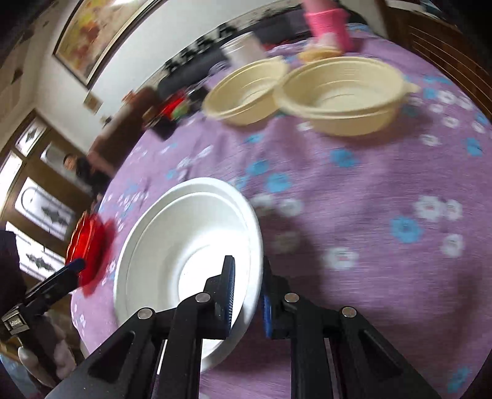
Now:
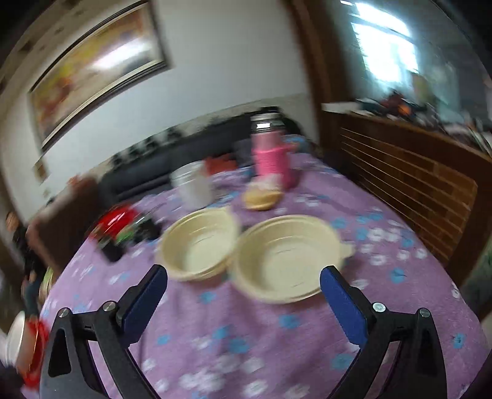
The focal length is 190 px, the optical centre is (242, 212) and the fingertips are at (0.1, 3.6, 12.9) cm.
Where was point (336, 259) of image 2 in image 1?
[399, 93]
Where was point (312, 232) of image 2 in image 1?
[371, 75]
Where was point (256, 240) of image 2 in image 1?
[307, 79]
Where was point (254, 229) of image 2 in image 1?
[304, 67]
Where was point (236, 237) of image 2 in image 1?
[285, 74]
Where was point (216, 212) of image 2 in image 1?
[265, 63]
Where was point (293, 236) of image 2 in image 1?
[351, 80]
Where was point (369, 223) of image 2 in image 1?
[438, 84]
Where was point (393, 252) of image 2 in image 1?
[467, 120]
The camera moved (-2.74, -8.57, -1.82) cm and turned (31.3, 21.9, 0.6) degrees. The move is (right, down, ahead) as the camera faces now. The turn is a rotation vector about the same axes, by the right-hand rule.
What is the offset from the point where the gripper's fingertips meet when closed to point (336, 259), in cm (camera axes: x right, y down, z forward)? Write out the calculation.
Match in image 1: (399, 93)
Lens distortion: too large to triangulate
Depth ~ 19.6 cm
Right of the camera ~ 10.9 cm
Down from the camera ~ 5.6 cm
From the fingertips = (right, down, depth) - fingertips = (10.9, 5.6, 19.6) - (0.1, 3.6, 12.9) = (10.8, 2.0, 6.7) cm
Between the fingers? no
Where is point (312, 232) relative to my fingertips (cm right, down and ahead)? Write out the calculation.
Match in image 1: (371, 75)
Lens distortion: too large to triangulate
Depth ~ 26.2 cm
Right of the camera ~ 10.2 cm
Down from the camera ~ 2.9 cm
From the fingertips = (right, down, depth) - fingertips = (10.2, 2.9, 26.2) - (0.1, 3.6, 12.9) = (10.1, -0.7, 13.3) cm
Between the fingers? no
